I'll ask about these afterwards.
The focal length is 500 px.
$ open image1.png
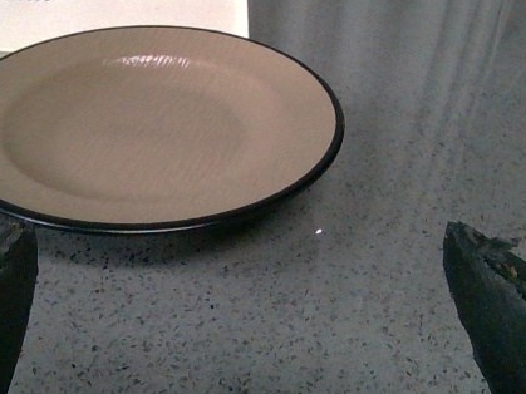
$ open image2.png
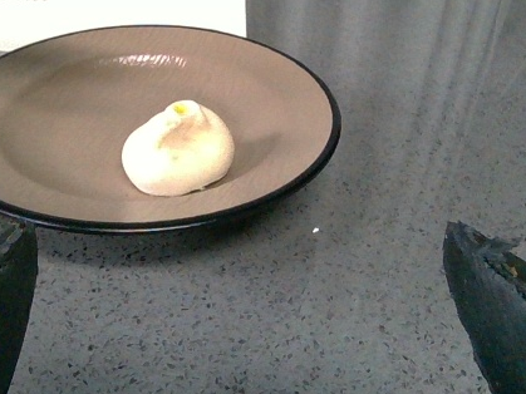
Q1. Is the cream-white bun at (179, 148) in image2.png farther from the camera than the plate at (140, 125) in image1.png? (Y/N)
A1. N.

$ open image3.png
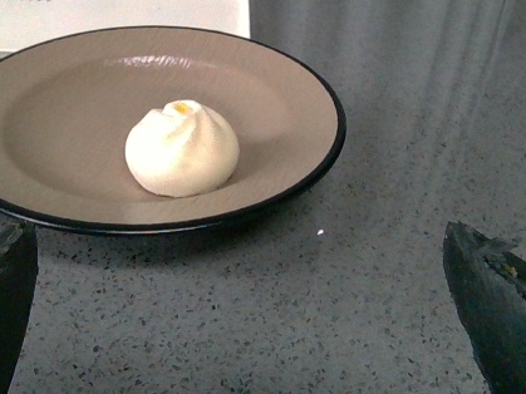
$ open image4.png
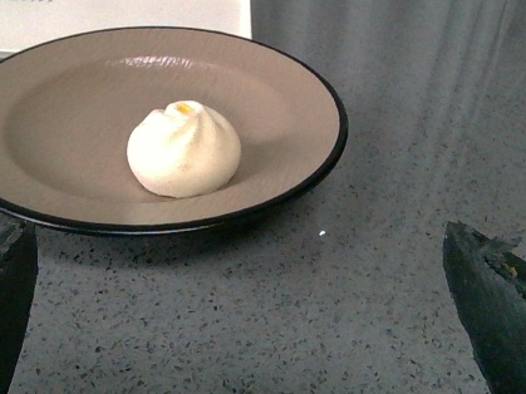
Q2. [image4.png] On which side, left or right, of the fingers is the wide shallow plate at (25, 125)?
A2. left

